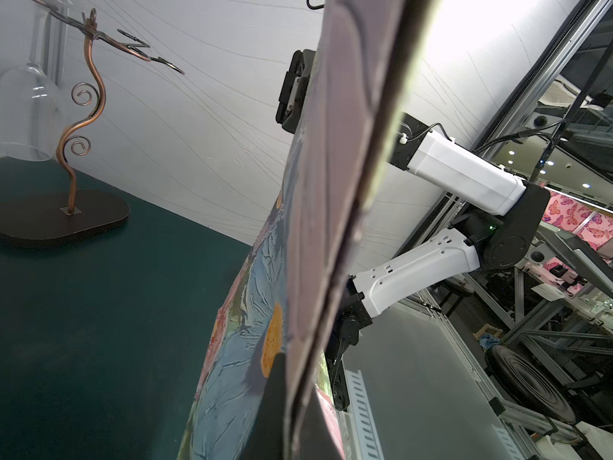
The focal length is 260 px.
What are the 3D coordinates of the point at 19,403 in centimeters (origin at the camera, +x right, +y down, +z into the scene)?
(-29.8, 16.9, 24.9)

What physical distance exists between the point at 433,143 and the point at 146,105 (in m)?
0.63

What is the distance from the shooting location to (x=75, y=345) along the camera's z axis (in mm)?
313

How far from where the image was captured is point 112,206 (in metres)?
0.52

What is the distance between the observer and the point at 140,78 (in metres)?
0.56

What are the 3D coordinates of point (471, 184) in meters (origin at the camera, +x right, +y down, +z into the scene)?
(0.228, -0.060, 0.376)

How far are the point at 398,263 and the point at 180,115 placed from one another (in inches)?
22.96

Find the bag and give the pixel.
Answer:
(326, 199)

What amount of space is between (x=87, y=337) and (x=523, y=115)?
0.95m

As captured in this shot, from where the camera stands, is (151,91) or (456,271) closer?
(456,271)

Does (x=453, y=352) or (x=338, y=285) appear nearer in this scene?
(x=338, y=285)

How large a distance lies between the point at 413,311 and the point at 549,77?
65.8 cm

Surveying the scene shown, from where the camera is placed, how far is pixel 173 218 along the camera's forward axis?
62.1cm

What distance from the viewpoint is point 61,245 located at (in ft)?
1.34

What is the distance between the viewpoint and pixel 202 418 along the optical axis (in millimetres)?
132

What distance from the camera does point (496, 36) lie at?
1.932 ft

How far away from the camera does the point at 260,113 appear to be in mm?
615

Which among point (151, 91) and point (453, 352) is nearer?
point (151, 91)
